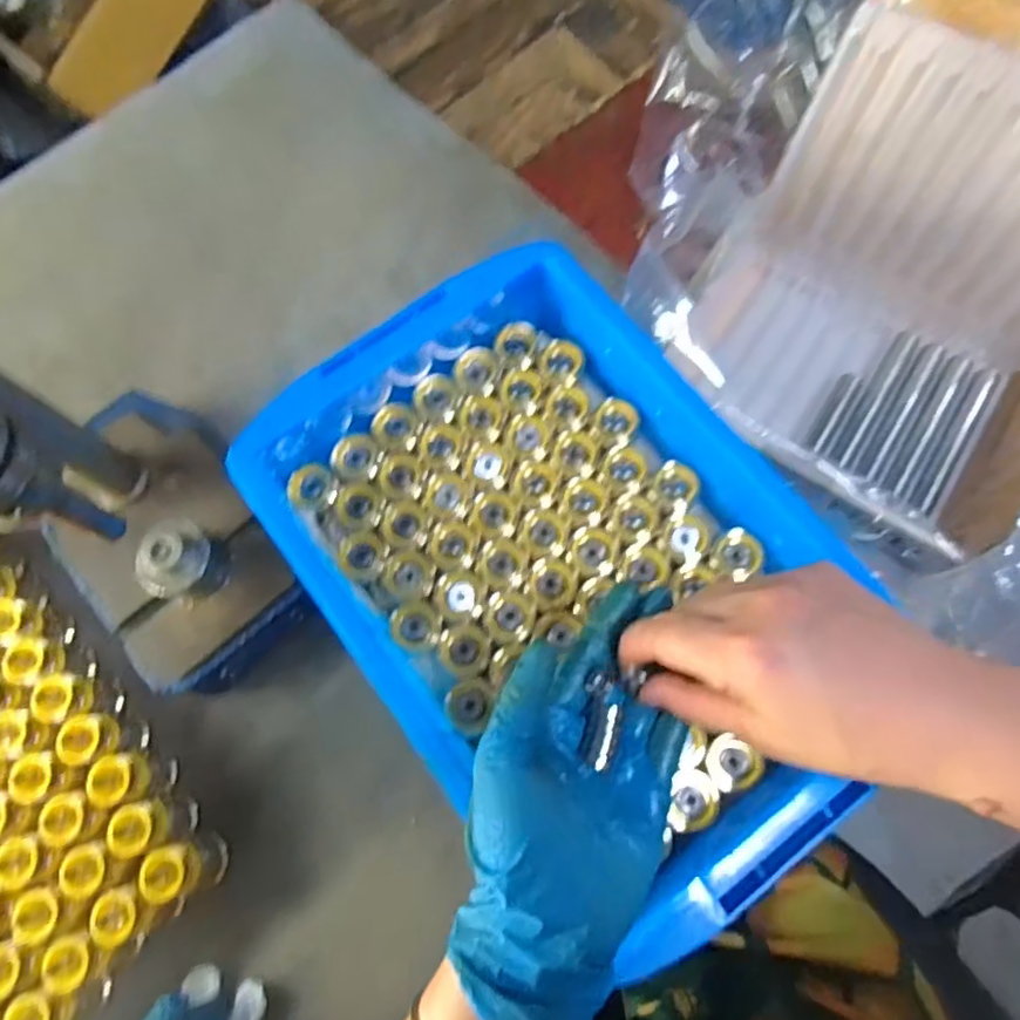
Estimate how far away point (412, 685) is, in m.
0.36
